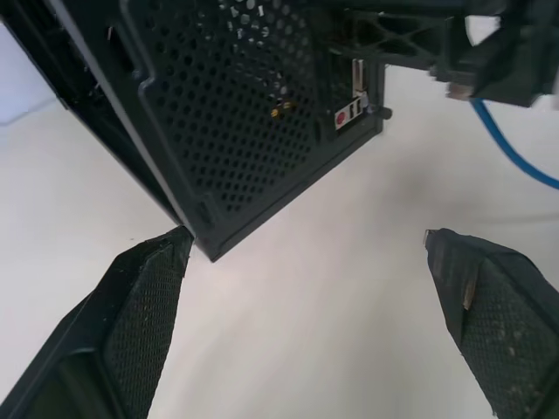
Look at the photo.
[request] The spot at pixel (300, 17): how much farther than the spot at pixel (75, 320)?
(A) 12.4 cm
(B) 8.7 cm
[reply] A
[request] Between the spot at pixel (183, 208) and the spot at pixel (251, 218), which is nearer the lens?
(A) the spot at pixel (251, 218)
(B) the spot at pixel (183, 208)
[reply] B
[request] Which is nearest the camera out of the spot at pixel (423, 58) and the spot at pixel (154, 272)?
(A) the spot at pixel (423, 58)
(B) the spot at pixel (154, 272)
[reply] B
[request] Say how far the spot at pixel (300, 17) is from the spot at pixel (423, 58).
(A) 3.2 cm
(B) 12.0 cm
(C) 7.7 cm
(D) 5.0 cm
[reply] C
